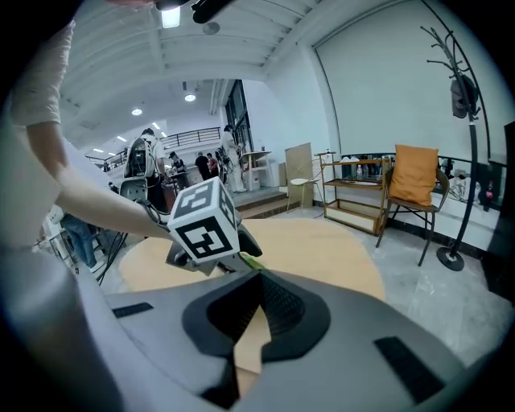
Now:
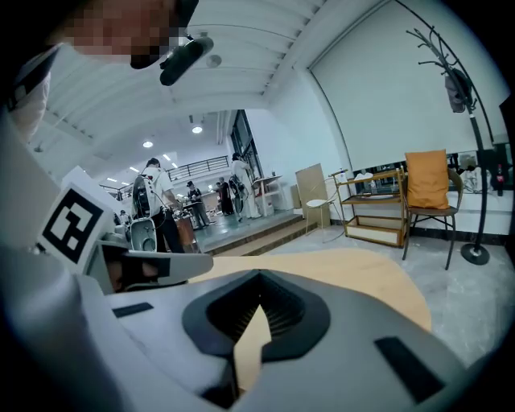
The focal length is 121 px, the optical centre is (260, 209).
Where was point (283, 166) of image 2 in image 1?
[274, 142]
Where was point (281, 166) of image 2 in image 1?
[271, 142]
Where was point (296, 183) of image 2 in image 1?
[285, 160]
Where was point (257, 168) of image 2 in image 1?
[248, 142]
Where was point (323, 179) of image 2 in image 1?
[310, 159]
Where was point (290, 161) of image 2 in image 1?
[282, 138]
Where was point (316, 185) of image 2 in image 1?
[303, 164]
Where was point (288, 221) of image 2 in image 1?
[271, 198]
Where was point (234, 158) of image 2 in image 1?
[226, 130]
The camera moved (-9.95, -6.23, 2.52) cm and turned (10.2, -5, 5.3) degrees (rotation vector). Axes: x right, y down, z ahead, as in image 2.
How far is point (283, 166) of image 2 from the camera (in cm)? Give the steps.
Same point in image 1: (274, 142)
Lens distortion: small
Without the rotation = (274, 142) rotated by (-10.2, 5, -5.3) degrees = (278, 166)
Parallax in x = 278 − 283 = -5 px, too small to triangulate
Depth ≈ 255.6 cm
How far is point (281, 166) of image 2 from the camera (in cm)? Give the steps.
Same point in image 1: (271, 142)
Lens distortion: small
Without the rotation = (271, 142) rotated by (-10.2, 5, -5.3) degrees = (276, 166)
Parallax in x = 276 − 281 = -5 px, too small to triangulate
Depth ≈ 263.8 cm
